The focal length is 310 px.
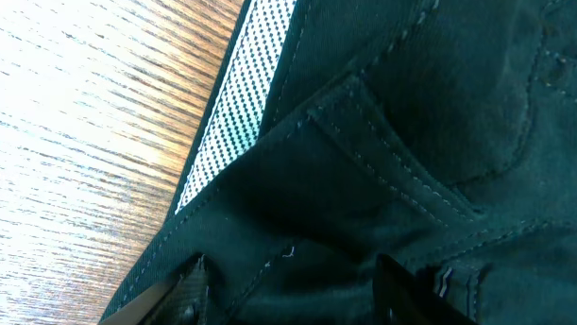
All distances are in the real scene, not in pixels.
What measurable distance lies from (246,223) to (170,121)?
0.037m

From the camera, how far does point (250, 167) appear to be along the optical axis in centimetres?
9.1

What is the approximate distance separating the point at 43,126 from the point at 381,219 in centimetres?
10.4

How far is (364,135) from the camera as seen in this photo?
0.095 m

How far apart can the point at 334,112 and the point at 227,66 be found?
0.034 m

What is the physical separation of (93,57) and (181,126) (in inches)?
1.06

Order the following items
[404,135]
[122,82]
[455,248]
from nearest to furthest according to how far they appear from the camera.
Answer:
[122,82] → [404,135] → [455,248]

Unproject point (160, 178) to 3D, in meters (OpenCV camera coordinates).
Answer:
(-0.038, 0.005, 0.091)

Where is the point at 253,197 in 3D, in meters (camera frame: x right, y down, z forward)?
(-0.011, 0.011, 0.094)

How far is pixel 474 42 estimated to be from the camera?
0.096 meters

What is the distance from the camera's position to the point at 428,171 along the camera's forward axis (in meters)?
0.108

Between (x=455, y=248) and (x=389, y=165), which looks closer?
(x=389, y=165)

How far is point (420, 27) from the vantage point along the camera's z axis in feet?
0.296

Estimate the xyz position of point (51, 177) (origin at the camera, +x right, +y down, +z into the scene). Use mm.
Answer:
(-64, 4, 83)

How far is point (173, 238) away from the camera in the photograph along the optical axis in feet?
0.300

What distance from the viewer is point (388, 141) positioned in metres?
0.099

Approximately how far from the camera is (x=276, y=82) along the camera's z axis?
0.087 meters

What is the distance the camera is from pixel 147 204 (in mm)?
92

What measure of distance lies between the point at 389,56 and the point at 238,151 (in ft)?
0.176

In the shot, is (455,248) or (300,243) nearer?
(300,243)

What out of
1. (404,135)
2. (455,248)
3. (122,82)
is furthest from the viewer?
(455,248)

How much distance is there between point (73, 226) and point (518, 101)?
155 millimetres
